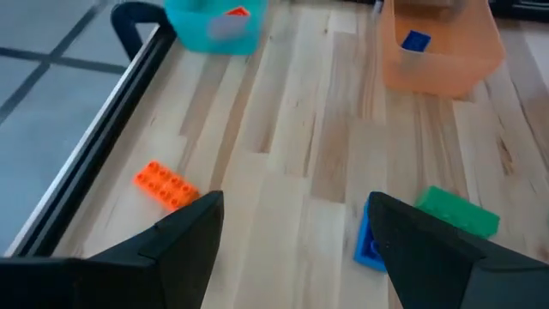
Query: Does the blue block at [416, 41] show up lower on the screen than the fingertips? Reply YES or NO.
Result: NO
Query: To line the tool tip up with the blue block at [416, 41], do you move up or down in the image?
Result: up
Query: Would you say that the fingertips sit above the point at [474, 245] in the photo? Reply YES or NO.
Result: YES
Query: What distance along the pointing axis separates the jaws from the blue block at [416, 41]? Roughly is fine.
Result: 33 cm
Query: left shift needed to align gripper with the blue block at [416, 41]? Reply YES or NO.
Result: NO
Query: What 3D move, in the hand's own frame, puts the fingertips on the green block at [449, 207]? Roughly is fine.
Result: right 15 cm; down 8 cm; forward 13 cm
